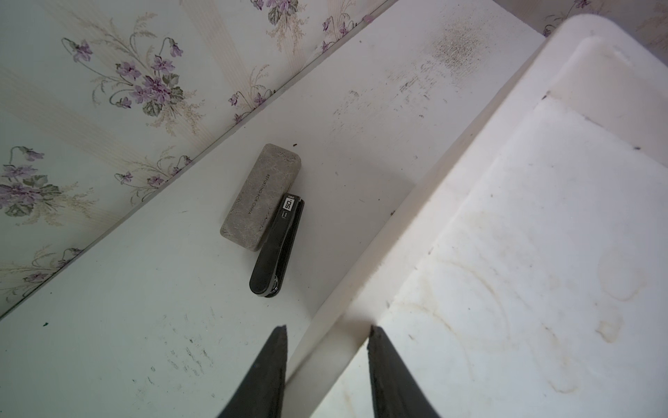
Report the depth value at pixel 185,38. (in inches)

12.5 in.

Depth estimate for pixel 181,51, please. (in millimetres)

324 mm.

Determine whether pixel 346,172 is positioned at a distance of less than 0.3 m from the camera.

No.

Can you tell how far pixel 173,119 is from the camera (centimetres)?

37.7 cm.

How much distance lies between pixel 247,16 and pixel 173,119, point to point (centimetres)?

18.9 cm.

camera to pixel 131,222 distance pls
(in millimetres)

405 mm.

